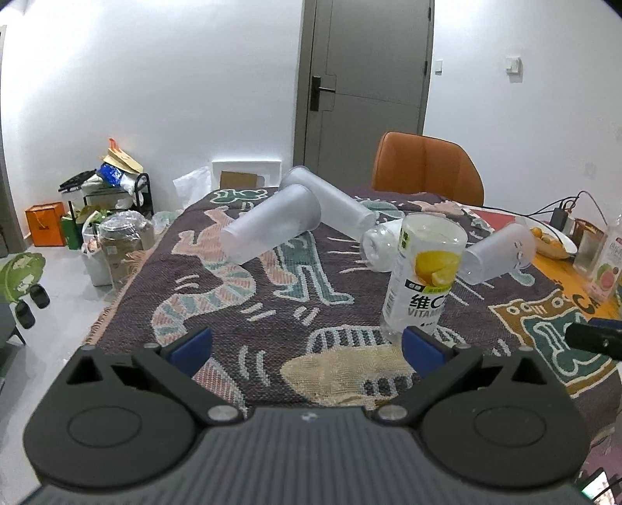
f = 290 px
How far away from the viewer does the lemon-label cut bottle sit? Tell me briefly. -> Somewhere near 8.7 inches.
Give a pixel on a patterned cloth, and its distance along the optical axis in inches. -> (271, 310), 12.1 inches
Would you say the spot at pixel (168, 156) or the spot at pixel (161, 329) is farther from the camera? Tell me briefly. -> The spot at pixel (168, 156), it's more distant.
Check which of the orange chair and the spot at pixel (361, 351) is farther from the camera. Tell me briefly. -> The orange chair, by depth.
